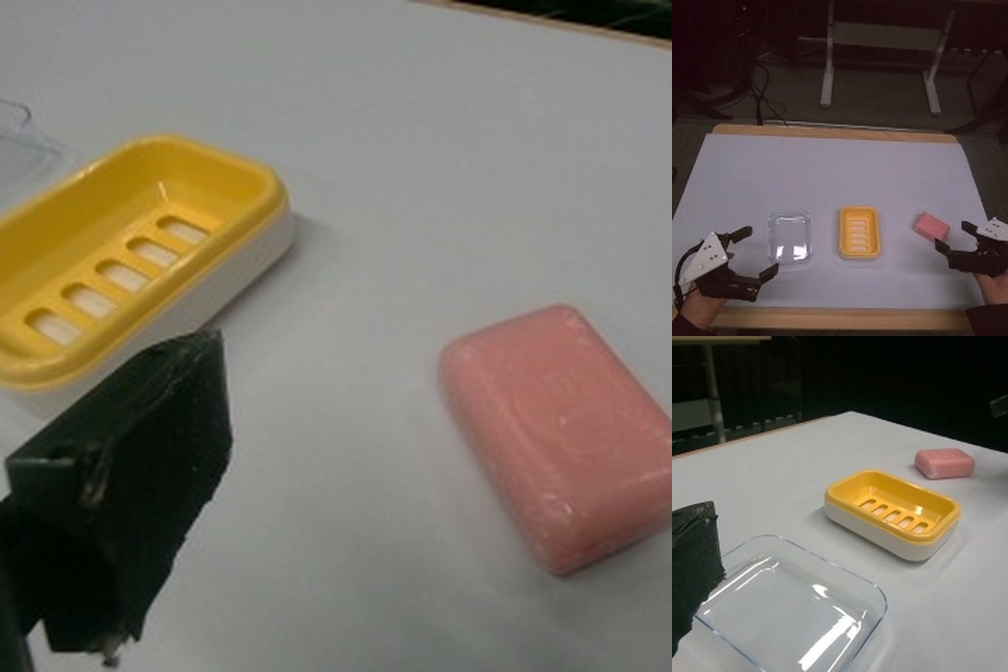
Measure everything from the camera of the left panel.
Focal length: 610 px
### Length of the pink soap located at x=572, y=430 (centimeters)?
Approximately 7.8 centimetres

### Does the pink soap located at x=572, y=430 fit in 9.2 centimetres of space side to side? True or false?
True

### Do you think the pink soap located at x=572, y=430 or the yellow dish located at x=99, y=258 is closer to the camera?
The pink soap

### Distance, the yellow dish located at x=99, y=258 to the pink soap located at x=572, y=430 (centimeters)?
Approximately 21.1 centimetres

